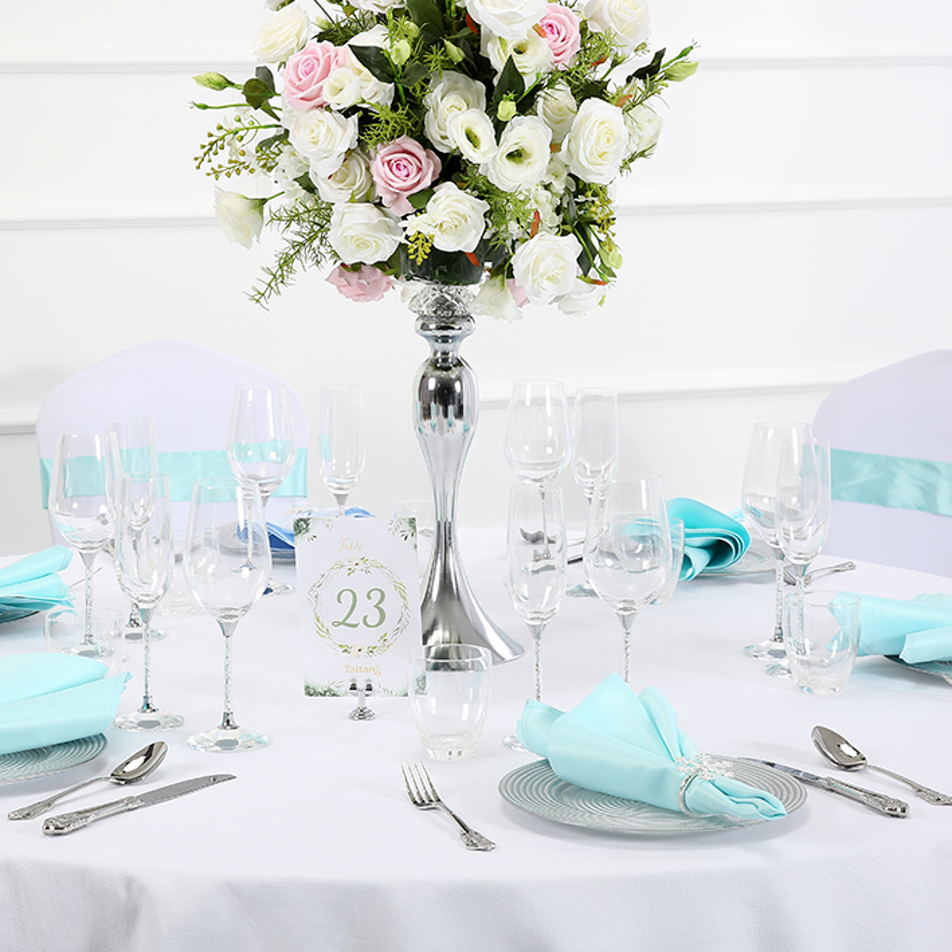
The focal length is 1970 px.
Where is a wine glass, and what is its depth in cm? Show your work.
Position in the image: (226, 583)
Edge pixels: (226, 478), (228, 749)
Span in the image = sqrt((228 - 226)**2 + (749 - 478)**2) = 271 px
True span ~ 24.5 cm
Depth = focal length * true span / span in the image = 1970 * 24.5 / 271 = 178.1 cm
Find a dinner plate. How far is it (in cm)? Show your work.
Position in the image: (637, 813)
Edge pixels: (500, 791), (803, 802)
Span in the image = sqrt((803 - 500)**2 + (802 - 791)**2) = 303 px
True span ~ 24.9 cm
Depth = focal length * true span / span in the image = 1970 * 24.9 / 303 = 161.9 cm
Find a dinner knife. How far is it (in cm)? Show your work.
Position in the image: (129, 803)
Edge pixels: (43, 829), (235, 775)
Span in the image = sqrt((235 - 43)**2 + (829 - 775)**2) = 199 px
True span ~ 16.4 cm
Depth = focal length * true span / span in the image = 1970 * 16.4 / 199 = 162.4 cm
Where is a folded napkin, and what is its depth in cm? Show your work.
Position in the image: (638, 755)
Edge pixels: (525, 709), (783, 811)
Span in the image = sqrt((783 - 525)**2 + (811 - 709)**2) = 277 px
True span ~ 23.0 cm
Depth = focal length * true span / span in the image = 1970 * 23.0 / 277 = 163.6 cm
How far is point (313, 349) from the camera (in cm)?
373.9
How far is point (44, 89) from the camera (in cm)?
354.6
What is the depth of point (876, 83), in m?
3.96
